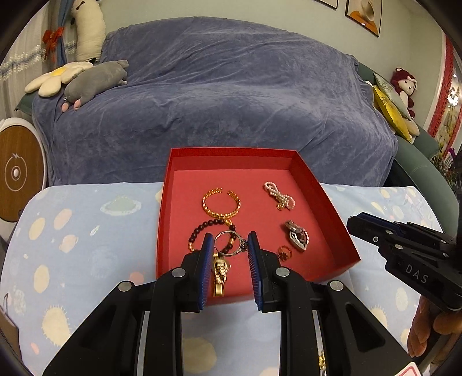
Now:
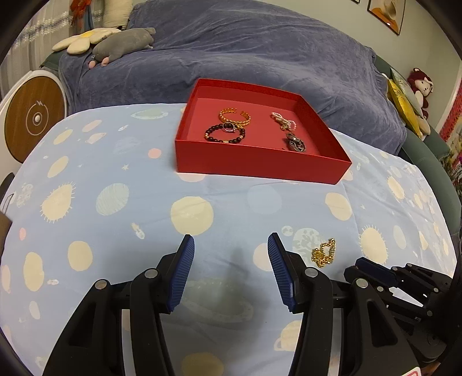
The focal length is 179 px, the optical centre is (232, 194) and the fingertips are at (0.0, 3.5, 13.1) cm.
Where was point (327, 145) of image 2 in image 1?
[332, 229]
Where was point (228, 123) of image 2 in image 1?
[214, 219]
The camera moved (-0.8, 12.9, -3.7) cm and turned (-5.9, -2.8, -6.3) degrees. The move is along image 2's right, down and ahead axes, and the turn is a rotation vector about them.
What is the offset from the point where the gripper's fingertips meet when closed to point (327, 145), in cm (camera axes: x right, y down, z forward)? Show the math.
Same point in image 1: (332, 229)
Lens distortion: too large to triangulate
Depth ~ 27.1 cm
Right of the camera ~ 16.5 cm
Down from the camera ~ -8.5 cm
From the fingertips = (right, down, depth) - fingertips = (16.5, -8.5, 27.1) - (0.0, 3.5, 13.1) = (16.5, -12.0, 14.0) cm
Is that point where the fingertips would close? no
